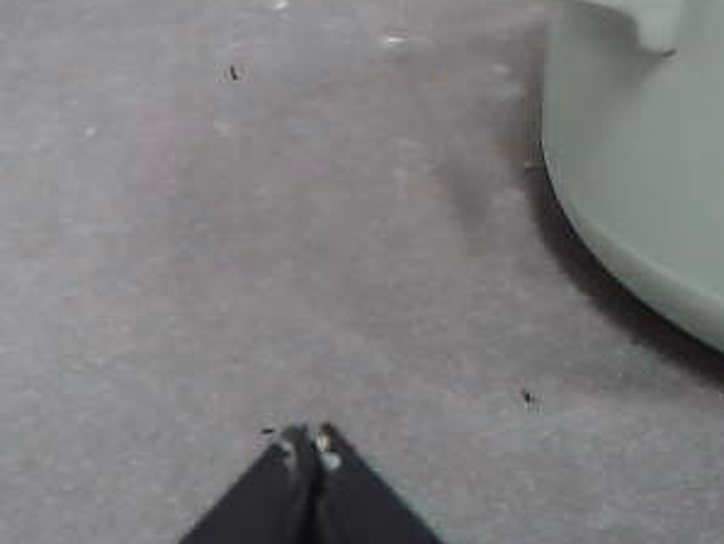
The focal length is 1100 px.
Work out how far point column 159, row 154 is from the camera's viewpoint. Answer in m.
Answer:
0.45 m
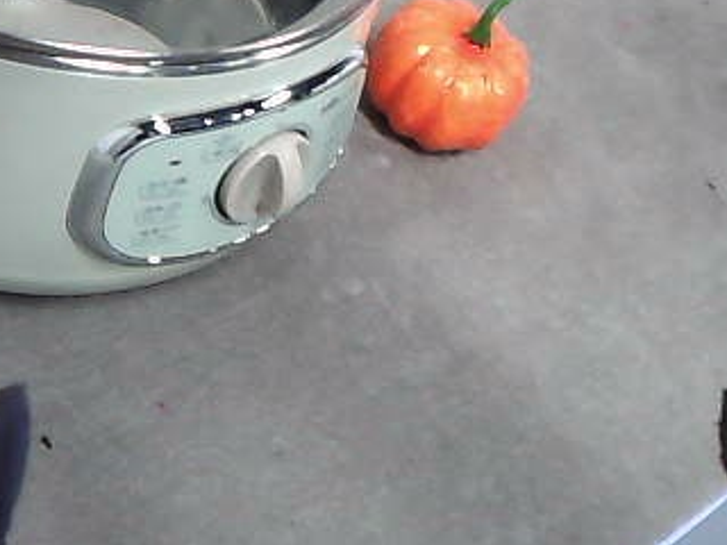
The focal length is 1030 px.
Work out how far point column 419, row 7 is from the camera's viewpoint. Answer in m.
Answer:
0.51 m
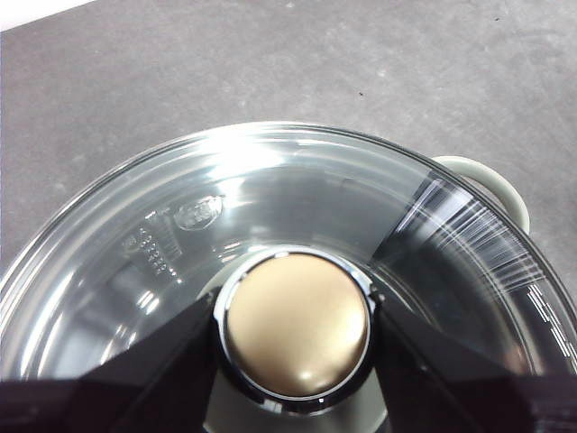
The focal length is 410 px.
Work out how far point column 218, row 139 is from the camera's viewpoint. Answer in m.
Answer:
0.20 m
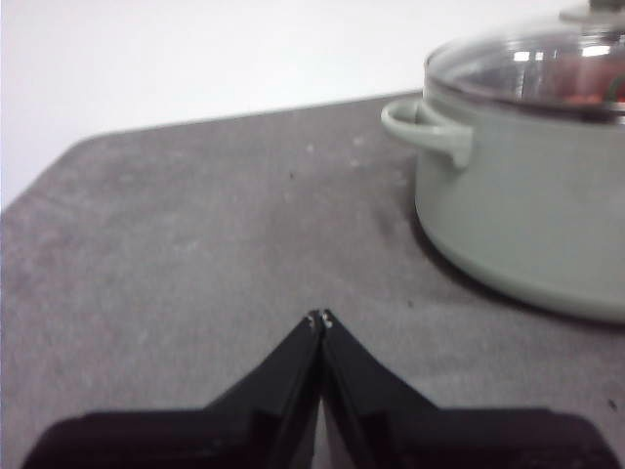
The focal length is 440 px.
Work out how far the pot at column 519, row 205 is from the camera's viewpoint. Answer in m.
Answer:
0.26 m
